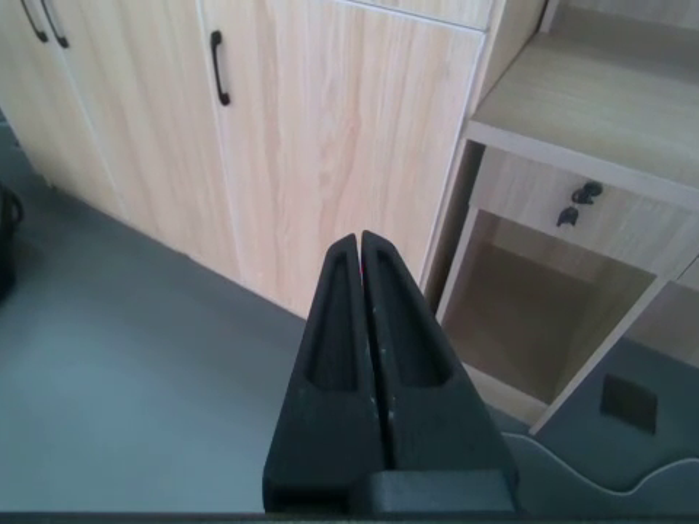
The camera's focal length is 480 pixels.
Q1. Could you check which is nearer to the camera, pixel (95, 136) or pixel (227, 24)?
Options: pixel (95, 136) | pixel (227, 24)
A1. pixel (227, 24)

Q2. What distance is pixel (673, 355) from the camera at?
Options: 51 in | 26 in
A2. 51 in

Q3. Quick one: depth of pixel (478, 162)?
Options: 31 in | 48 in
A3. 31 in

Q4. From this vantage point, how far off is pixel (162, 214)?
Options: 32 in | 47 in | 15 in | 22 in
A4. 47 in

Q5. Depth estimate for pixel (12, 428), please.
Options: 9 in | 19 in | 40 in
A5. 40 in

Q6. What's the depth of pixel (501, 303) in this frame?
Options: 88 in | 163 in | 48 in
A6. 48 in

